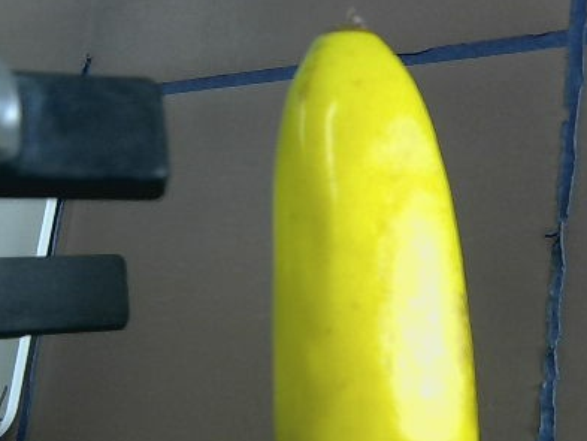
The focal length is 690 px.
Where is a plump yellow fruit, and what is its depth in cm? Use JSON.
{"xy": [374, 380], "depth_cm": 10.9}
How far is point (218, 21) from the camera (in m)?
0.521
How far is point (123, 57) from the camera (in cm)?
56.9
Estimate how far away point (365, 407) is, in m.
0.109
